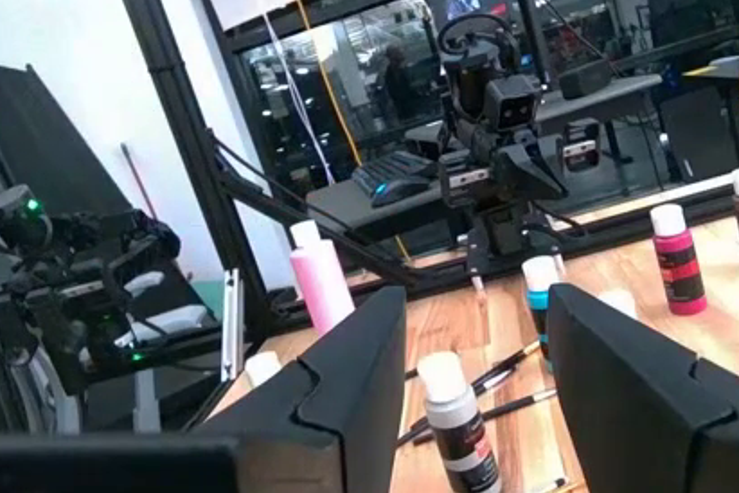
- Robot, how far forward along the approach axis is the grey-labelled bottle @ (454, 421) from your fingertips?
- Around 0.199 meters forward.
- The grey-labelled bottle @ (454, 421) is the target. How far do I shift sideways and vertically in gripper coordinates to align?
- Go 0.003 meters right and 0.200 meters down.
